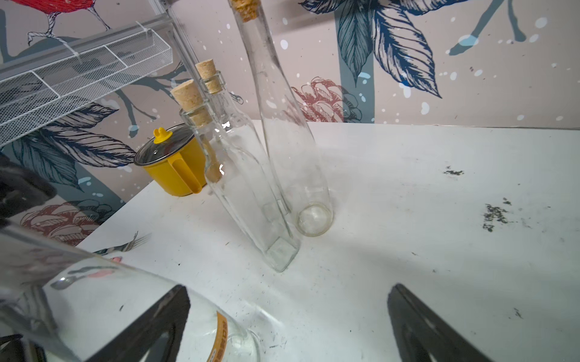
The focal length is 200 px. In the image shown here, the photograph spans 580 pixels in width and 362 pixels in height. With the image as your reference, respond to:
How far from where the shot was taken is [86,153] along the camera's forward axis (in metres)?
0.582

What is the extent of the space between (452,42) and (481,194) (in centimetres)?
27.7

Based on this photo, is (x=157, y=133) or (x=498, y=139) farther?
(x=157, y=133)

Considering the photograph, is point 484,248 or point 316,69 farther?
point 316,69

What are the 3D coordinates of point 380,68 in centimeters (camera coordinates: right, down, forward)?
(21.8, -24.4, 48.1)

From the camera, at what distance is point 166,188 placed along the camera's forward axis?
1.755 ft

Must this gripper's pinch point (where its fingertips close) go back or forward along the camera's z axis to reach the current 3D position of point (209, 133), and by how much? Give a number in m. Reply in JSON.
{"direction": "forward", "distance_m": 0.099}

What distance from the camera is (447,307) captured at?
9.50 inches

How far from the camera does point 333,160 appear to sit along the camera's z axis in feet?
1.578

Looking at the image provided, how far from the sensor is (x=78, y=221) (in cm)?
58.8

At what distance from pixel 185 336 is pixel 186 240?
295 millimetres

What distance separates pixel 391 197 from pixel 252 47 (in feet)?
1.036

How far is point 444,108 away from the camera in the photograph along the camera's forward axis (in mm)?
462

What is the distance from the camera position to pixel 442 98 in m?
0.454

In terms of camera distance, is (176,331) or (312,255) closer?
(176,331)

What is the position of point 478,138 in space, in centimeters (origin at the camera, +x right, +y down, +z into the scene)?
(37.6, -7.5, 40.1)

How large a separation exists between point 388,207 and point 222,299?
1.025ft

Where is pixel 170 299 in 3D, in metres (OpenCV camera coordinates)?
(-0.048, 0.046, 0.083)

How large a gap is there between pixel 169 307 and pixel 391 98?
0.574m

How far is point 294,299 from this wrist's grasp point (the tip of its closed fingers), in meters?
0.231

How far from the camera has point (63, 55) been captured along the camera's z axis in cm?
48.2

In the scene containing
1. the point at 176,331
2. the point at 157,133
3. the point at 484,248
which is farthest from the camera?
the point at 157,133

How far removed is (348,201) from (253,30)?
300mm

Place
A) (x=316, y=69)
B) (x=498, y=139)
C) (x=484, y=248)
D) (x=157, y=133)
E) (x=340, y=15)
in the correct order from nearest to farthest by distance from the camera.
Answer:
(x=484, y=248), (x=498, y=139), (x=340, y=15), (x=157, y=133), (x=316, y=69)

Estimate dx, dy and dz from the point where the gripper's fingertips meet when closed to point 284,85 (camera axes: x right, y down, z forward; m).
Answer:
(-0.005, -0.145, 0.127)

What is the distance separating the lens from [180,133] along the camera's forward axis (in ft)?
1.721

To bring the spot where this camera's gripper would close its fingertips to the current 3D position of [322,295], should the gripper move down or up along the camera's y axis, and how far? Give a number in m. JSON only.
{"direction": "down", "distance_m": 0.104}
